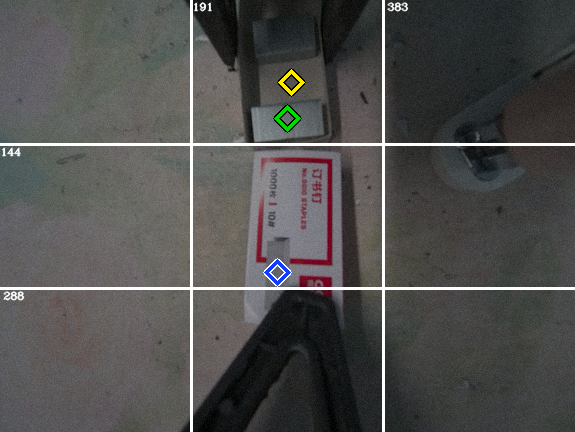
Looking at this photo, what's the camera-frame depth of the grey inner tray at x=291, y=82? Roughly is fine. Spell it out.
nine centimetres
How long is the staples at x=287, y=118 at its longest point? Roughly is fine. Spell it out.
two centimetres
